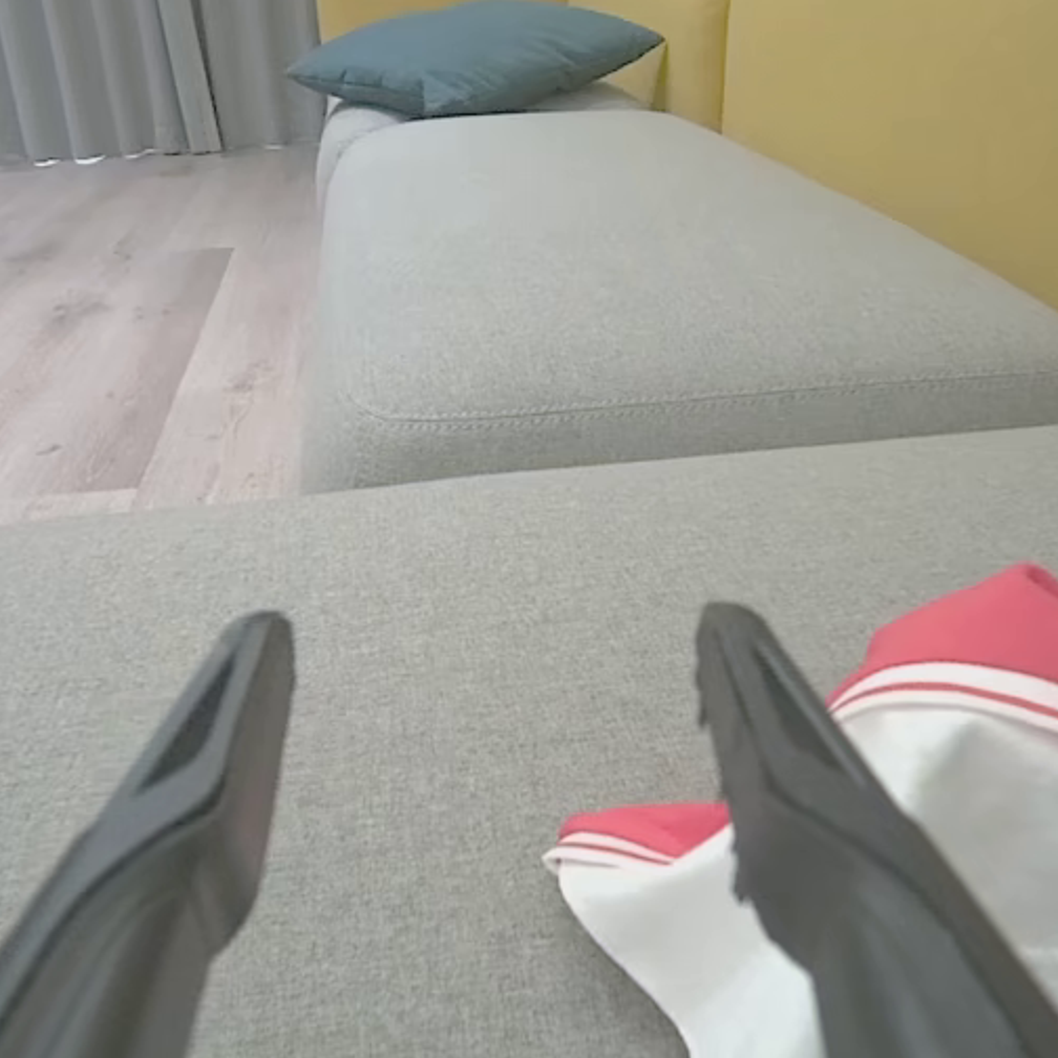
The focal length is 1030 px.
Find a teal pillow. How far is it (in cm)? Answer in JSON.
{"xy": [483, 57], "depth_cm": 161.7}
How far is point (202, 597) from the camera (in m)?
0.402
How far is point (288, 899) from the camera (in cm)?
26.6
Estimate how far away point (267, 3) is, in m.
3.399
